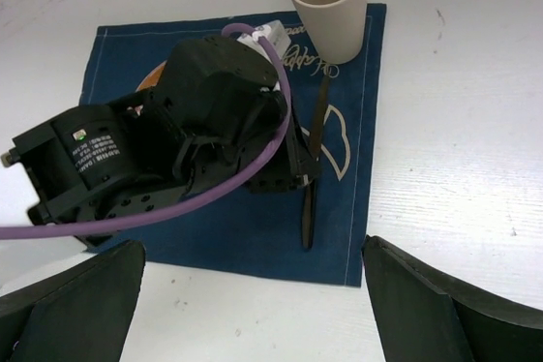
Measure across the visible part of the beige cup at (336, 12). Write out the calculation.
True size ≈ 7.5 cm
Edges: (297, 12), (365, 12)
Size in pixels = 365 − 297 = 68 px
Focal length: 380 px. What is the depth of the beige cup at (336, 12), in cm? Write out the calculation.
Depth = focal length × true size / size in pixels = 380 × 7.5 / 68 = 41.9 cm
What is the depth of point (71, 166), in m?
0.225
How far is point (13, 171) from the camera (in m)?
0.224
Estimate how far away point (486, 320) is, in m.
0.068
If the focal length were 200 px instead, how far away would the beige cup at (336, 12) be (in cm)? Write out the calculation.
Depth = focal length × true size / size in pixels = 200 × 7.5 / 68 = 22.1 cm
